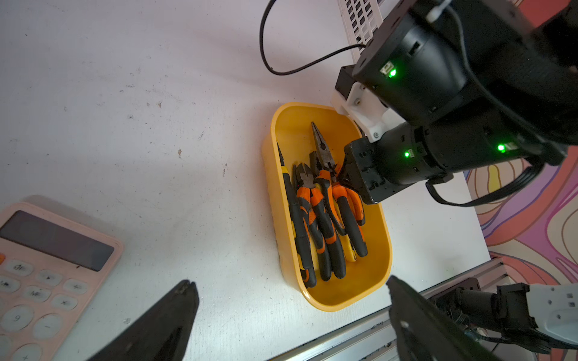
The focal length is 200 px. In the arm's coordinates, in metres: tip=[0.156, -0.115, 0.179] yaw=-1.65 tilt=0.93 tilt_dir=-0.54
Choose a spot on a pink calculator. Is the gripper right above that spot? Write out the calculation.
Pink calculator: pixel (59, 258)
Spot straight below the gripper: (214, 268)
Gap right in the picture ≈ -0.128 m
Gap up in the picture ≈ 0.013 m
Picture right, in the arm's axes = (cos(yaw), sin(yaw)) = (cos(-1.65), sin(-1.65)) = (-0.079, -0.997)
Picture up, in the arm's axes = (-sin(yaw), cos(yaw)) = (0.997, -0.079)
Move = gap right * picture right + gap up * picture up = -0.128 * (-0.079, -0.997) + 0.013 * (0.997, -0.079) = (0.023, 0.127) m
Goal = tip + move = (0.156, -0.115) + (0.023, 0.127) = (0.179, 0.012) m
Distance to move = sqrt(0.023^2 + 0.127^2) = 0.129 m
Lined up (within 0.02 m)? 0.129 >= 0.02, so no
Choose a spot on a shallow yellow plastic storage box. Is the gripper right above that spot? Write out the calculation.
Shallow yellow plastic storage box: pixel (336, 294)
Spot straight below the gripper: (214, 268)
Gap right in the picture ≈ 0.139 m
Gap up in the picture ≈ -0.030 m
Picture right, in the arm's axes = (cos(yaw), sin(yaw)) = (cos(-1.65), sin(-1.65)) = (-0.079, -0.997)
Picture up, in the arm's axes = (-sin(yaw), cos(yaw)) = (0.997, -0.079)
Move = gap right * picture right + gap up * picture up = 0.139 * (-0.079, -0.997) + (-0.030) * (0.997, -0.079) = (-0.041, -0.136) m
Goal = tip + move = (0.156, -0.115) + (-0.041, -0.136) = (0.115, -0.251) m
Distance to move = sqrt((-0.041)^2 + (-0.136)^2) = 0.142 m
Lined up (within 0.02 m)? 0.142 >= 0.02, so no
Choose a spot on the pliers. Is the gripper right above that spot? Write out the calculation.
Pliers: pixel (310, 196)
Spot straight below the gripper: (214, 268)
Gap right in the picture ≈ 0.116 m
Gap up in the picture ≈ 0.087 m
Picture right, in the arm's axes = (cos(yaw), sin(yaw)) = (cos(-1.65), sin(-1.65)) = (-0.079, -0.997)
Picture up, in the arm's axes = (-sin(yaw), cos(yaw)) = (0.997, -0.079)
Move = gap right * picture right + gap up * picture up = 0.116 * (-0.079, -0.997) + 0.087 * (0.997, -0.079) = (0.078, -0.123) m
Goal = tip + move = (0.156, -0.115) + (0.078, -0.123) = (0.234, -0.238) m
Distance to move = sqrt(0.078^2 + (-0.123)^2) = 0.146 m
Lined up (within 0.02 m)? 0.146 >= 0.02, so no
